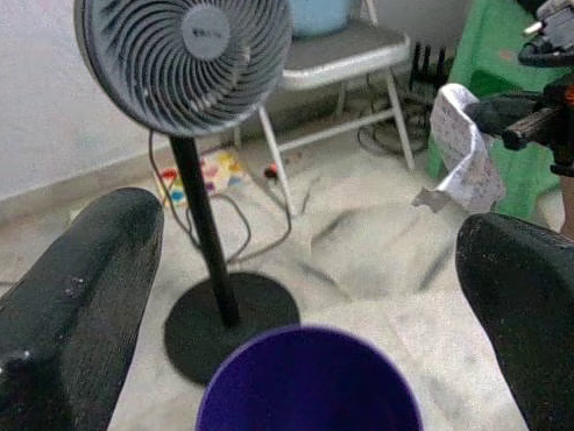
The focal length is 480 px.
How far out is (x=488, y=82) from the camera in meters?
1.106

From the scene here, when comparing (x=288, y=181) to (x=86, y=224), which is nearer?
(x=86, y=224)

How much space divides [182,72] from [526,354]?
20.85 inches

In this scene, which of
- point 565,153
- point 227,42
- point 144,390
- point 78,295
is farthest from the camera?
point 144,390

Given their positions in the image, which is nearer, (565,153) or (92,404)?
(92,404)

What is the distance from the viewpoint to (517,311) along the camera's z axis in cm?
8.3

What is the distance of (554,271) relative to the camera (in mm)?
73

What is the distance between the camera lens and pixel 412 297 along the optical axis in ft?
3.427

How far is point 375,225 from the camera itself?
1216 mm

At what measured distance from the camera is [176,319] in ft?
3.339

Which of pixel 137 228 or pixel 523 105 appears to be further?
pixel 523 105

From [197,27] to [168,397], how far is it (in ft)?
2.245

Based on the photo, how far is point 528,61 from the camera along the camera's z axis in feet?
0.781

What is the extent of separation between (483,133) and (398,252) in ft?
2.827

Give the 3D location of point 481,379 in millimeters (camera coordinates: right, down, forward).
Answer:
(364, 306, 908)

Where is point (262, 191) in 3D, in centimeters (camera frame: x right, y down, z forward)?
(-7.0, -6.9, 134.1)

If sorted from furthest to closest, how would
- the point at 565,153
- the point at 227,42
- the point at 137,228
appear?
the point at 227,42 > the point at 565,153 > the point at 137,228

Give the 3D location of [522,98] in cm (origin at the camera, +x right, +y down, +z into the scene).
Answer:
(14.0, -7.0, 28.2)

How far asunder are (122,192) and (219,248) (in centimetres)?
77.9

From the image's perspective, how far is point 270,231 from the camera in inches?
48.15

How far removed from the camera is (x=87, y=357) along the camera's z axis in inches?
2.56

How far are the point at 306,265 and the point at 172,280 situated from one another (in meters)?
0.317

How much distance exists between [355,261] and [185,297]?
39.9 centimetres
